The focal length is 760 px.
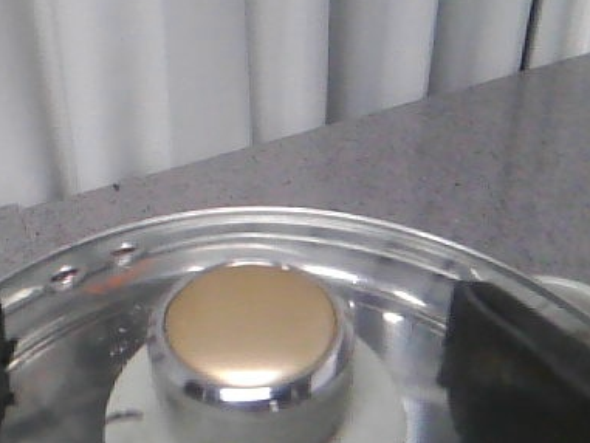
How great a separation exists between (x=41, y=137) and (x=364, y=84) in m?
0.299

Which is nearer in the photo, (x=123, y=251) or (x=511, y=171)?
(x=123, y=251)

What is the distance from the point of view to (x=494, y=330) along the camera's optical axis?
102mm

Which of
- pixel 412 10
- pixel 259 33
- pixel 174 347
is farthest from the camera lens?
pixel 412 10

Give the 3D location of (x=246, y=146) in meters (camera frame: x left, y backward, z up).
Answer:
(0.040, -0.630, 0.062)

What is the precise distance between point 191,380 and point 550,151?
53.0 cm

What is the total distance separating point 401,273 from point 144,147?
13.46 inches

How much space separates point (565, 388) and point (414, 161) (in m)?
0.532

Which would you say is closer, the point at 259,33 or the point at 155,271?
the point at 155,271

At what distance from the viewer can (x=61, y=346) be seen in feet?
0.866

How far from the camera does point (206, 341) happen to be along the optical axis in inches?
6.46

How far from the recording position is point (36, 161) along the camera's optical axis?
549mm

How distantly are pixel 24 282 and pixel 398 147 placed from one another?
419 millimetres

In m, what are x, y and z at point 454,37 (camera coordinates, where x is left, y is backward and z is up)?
(-0.148, -0.721, 0.172)

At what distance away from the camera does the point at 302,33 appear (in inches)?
23.71

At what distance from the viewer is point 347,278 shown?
28.8 centimetres

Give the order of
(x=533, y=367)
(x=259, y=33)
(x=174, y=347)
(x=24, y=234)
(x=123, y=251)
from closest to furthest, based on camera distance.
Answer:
(x=533, y=367)
(x=174, y=347)
(x=123, y=251)
(x=24, y=234)
(x=259, y=33)

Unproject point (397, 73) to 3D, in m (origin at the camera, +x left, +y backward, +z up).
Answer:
(-0.092, -0.690, 0.133)

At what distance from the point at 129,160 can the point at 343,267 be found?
0.333 m

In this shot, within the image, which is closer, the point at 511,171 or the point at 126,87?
the point at 126,87

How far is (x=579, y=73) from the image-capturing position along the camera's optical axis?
75.2 cm

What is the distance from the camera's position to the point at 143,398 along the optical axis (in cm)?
17.1

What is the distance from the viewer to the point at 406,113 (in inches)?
26.87
